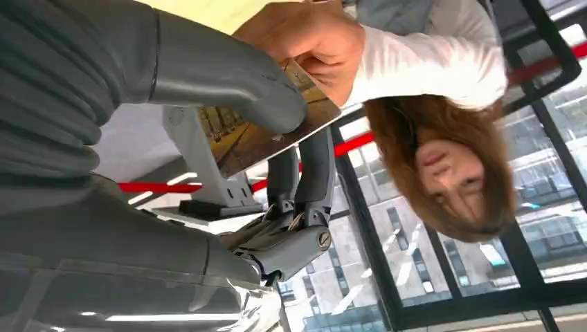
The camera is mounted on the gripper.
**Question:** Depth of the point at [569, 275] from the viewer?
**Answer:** 211.9 centimetres

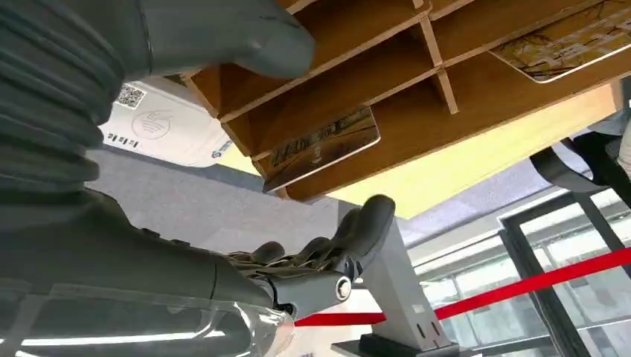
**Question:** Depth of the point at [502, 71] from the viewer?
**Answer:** 15.9 centimetres

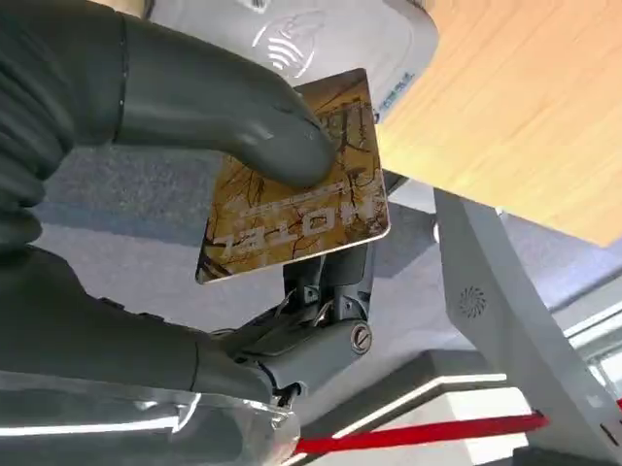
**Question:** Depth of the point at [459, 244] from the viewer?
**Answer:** 119.3 centimetres

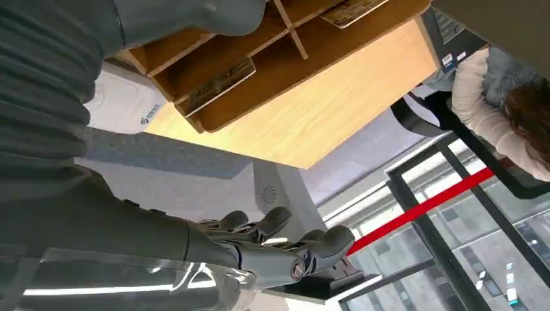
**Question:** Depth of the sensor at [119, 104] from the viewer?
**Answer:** 30.1 centimetres

